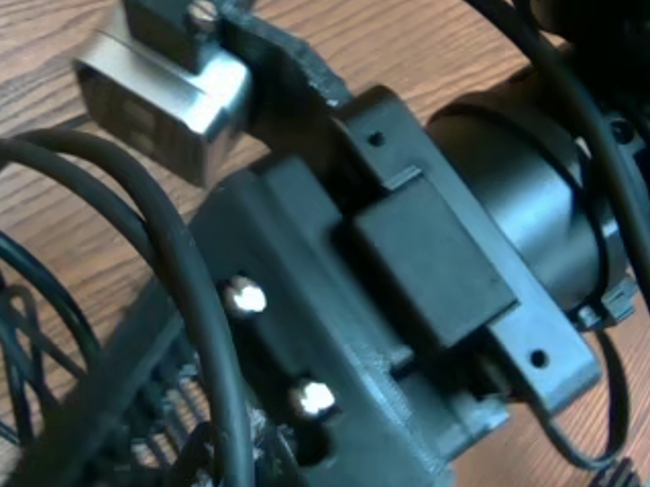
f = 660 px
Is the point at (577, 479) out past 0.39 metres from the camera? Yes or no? yes
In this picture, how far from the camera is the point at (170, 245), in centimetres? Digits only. 9.2
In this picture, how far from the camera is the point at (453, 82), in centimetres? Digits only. 55.8
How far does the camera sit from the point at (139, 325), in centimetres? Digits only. 11.7
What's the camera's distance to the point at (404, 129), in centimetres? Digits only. 11.7
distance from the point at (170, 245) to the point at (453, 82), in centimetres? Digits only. 50.1
